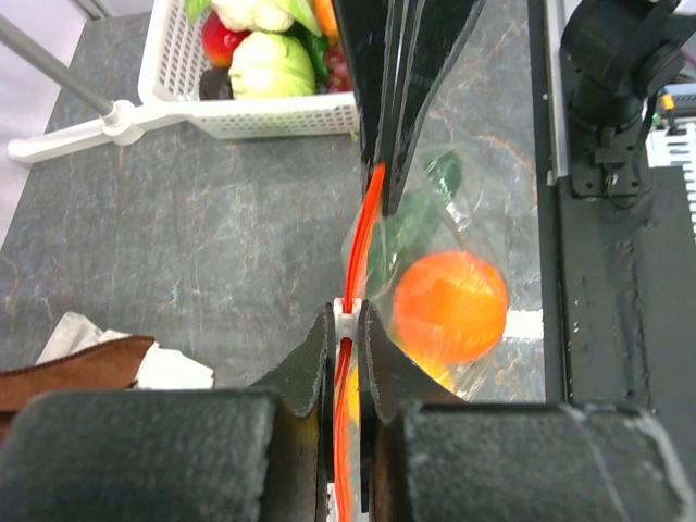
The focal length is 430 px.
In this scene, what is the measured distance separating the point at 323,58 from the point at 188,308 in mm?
317

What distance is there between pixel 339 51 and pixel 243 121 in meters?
0.128

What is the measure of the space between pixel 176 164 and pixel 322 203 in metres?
0.220

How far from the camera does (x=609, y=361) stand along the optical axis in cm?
36.9

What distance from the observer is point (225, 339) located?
463mm

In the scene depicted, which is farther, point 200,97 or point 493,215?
point 200,97

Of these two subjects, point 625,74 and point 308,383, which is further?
point 625,74

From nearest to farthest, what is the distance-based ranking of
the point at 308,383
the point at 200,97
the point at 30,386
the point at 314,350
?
the point at 308,383, the point at 314,350, the point at 30,386, the point at 200,97

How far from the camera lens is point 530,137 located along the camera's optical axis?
45.6 cm

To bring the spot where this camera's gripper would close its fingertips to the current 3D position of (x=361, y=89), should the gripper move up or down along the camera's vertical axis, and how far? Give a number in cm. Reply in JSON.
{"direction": "up", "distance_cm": 6.4}

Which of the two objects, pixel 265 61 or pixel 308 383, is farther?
pixel 265 61

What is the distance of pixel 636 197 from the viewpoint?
1.317 ft

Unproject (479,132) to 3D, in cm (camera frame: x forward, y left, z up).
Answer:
(47.3, -13.9, 14.5)

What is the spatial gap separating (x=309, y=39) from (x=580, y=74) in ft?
0.963

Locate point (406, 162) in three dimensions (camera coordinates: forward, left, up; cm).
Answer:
(12.6, -1.5, 2.9)

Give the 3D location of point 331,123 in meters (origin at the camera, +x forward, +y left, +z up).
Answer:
(0.457, 0.025, 0.150)

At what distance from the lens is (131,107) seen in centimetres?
58.0

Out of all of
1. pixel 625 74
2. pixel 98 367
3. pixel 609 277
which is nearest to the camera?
pixel 625 74

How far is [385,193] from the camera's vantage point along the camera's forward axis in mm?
135

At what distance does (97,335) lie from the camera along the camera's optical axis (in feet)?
1.595

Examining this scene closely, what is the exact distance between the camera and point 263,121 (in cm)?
45.6

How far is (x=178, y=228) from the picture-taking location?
1.727 feet

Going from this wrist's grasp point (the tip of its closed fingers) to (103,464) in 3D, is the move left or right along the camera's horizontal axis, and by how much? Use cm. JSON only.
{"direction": "left", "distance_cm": 1.7}

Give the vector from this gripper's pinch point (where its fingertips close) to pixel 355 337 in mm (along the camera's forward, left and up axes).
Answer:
(-34, -2, -2)

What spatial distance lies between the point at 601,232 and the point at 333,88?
12.38 inches

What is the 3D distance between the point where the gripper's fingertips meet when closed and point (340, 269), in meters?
0.310

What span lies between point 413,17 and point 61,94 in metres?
0.776
